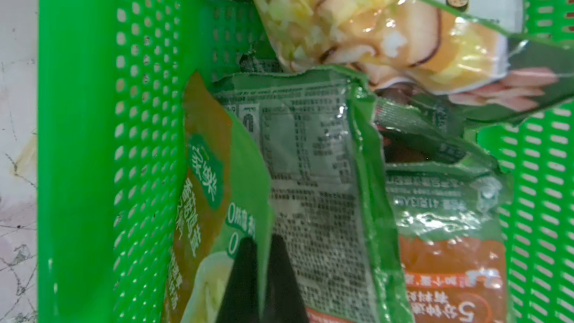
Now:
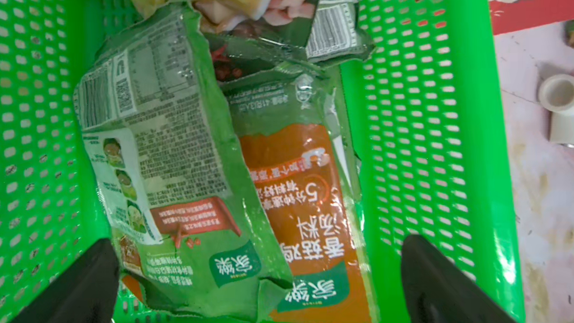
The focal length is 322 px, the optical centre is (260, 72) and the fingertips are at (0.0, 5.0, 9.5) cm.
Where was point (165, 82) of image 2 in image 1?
[308, 167]
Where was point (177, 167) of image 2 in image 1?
[309, 268]
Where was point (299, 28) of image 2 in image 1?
[482, 110]
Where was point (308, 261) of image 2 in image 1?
out of view
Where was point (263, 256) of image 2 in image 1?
out of view
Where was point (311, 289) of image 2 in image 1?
out of view
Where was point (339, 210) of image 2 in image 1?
out of view
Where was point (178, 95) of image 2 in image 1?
[323, 186]
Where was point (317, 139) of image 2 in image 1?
[490, 257]
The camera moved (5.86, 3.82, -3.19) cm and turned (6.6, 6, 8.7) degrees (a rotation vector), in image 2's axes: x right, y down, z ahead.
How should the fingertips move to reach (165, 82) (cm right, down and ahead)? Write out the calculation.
In image 1: (308, 167)
Lens distortion: small
Corrected for the turn = (308, 167) rotated by (-6.6, -6, -8.7) degrees = (292, 201)
Parallax in x = 292 - 165 = 127 px
Pixels from centre = 292 - 260 = 32 px
Depth = (focal length · move right - pixels from centre · move ahead) / parallax = (322 · 5.86 - 32 · (-3.19)) / 127 = (1886.92 - (-102.08)) / 127 = 1989 / 127 = 15.7 cm
Right of the camera = (x - centre x) · depth / focal length = (165 - 260) · 15.7 / 322 = -4.6 cm
Down from the camera = (y - centre y) · depth / focal length = (82 - 72) · 15.7 / 322 = 0.5 cm
Offset = (right, down, depth) - fingertips = (-4.6, 0.5, 15.7) - (0.0, 5.0, 9.5) = (-4.6, -4.5, 6.2) cm
Would closing now pinch that exact spot? no
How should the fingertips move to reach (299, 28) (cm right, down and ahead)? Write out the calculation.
In image 1: (482, 110)
Lens distortion: small
Corrected for the turn = (482, 110) rotated by (-6.6, -6, -8.7) degrees = (444, 114)
Parallax in x = 444 - 299 = 145 px
Pixels from centre = 444 - 260 = 184 px
Depth = (focal length · move right - pixels from centre · move ahead) / parallax = (322 · 5.86 - 184 · (-3.19)) / 145 = (1886.92 - (-586.96)) / 145 = 2473.88 / 145 = 17.1 cm
Right of the camera = (x - centre x) · depth / focal length = (299 - 260) · 17.1 / 322 = 2.1 cm
Down from the camera = (y - centre y) · depth / focal length = (28 - 72) · 17.1 / 322 = -2.3 cm
Offset = (right, down, depth) - fingertips = (2.1, -2.3, 17.1) - (0.0, 5.0, 9.5) = (2.1, -7.3, 7.6) cm
Would closing now pinch that exact spot? no
